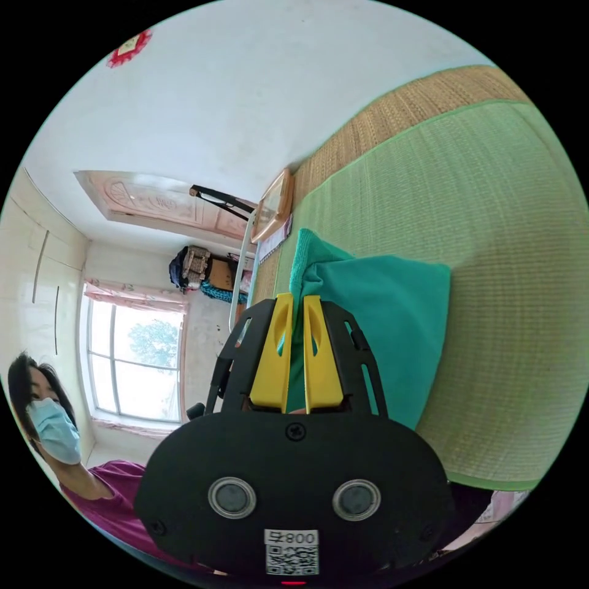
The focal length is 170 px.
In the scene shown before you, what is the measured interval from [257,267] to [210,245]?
66.98 inches

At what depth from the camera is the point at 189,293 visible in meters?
3.152

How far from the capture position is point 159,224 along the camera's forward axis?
1.840m

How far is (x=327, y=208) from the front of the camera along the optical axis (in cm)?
62.6

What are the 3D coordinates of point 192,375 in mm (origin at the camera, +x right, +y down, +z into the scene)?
(-2321, 1721, 3204)

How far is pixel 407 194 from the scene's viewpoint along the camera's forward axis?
33.9 cm

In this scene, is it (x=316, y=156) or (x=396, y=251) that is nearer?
(x=396, y=251)

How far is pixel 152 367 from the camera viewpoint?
9.503 ft

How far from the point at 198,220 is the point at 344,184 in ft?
6.825

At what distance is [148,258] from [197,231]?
160.4cm

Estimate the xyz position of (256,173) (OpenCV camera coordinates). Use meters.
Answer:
(-0.283, -0.878, 1.011)

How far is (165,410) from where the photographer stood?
293.8 cm

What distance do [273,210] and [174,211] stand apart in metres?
1.660

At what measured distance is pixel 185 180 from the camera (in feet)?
3.380

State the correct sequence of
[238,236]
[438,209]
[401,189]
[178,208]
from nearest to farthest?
[438,209] → [401,189] → [178,208] → [238,236]

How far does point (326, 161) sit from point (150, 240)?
3.055 m

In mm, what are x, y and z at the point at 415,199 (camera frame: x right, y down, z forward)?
(293, -244, 321)

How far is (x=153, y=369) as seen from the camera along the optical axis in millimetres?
2905

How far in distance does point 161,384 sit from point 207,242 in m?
3.465

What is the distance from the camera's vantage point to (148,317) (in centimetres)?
285.1

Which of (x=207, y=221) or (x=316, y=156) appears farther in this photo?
(x=207, y=221)

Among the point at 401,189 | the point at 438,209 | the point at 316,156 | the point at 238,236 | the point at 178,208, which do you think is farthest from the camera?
the point at 238,236

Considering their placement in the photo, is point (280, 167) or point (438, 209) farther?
point (280, 167)
